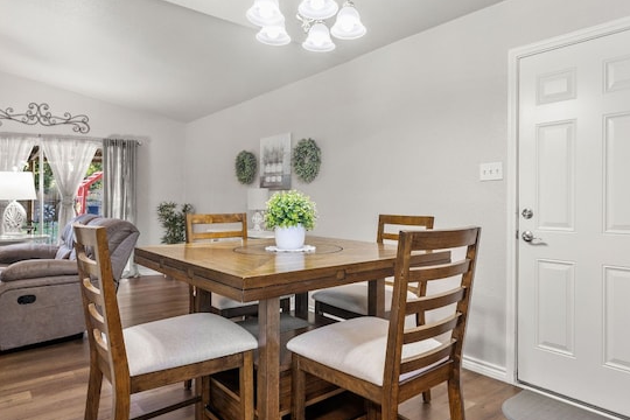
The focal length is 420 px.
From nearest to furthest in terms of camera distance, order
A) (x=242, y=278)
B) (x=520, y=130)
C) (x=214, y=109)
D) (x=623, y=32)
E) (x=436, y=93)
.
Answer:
(x=242, y=278), (x=623, y=32), (x=520, y=130), (x=436, y=93), (x=214, y=109)

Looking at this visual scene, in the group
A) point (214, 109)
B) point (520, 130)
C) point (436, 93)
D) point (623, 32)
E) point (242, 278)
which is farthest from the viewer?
point (214, 109)

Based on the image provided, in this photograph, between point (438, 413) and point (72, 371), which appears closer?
point (438, 413)

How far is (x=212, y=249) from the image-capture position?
209 cm

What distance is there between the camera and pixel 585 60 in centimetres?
218

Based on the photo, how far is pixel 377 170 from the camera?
3425 mm

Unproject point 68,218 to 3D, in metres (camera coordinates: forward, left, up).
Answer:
(6.09, 3.47, -0.12)

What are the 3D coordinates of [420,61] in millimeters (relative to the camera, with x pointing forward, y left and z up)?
(3041, -785, 1104)

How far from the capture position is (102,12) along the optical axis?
11.6 ft

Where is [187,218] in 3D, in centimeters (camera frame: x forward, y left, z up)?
(253, 76, -5)

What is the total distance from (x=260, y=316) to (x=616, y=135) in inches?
78.2

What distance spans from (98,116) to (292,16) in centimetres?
443

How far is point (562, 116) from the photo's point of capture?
228 cm

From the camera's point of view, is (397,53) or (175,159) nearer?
(397,53)

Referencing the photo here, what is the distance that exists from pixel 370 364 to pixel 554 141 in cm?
177

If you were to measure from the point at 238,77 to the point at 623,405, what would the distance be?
4.23 meters

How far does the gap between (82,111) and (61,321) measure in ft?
12.6

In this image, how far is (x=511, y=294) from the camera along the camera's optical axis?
8.27 feet

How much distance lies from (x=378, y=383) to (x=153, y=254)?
44.6 inches

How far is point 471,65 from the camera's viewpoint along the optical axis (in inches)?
107

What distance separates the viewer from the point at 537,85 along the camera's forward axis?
239 centimetres

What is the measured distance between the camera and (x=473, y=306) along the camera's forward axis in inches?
108

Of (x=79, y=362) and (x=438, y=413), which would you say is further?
(x=79, y=362)
